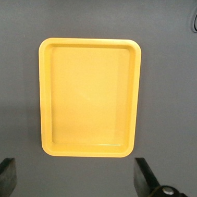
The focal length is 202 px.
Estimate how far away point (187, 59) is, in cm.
54.6
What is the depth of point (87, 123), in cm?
59.1
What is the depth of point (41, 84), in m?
0.541
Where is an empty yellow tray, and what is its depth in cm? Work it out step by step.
Location: (47, 99)
Opposite edges: (87, 156), (90, 38)
Size in pixels = sqrt((90 - 87)^2 + (156 - 38)^2) = 118 px
True size: about 33.3 cm
Distance from the camera = focal length * true size / size in pixels = 202 * 33.3 / 118 = 57.0 cm
